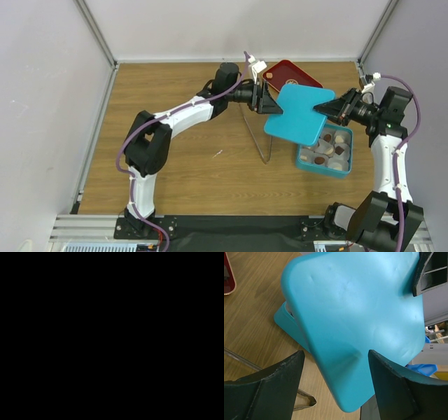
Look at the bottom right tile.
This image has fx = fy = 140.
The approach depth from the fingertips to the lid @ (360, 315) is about 3.1cm.
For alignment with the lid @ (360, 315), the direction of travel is right.
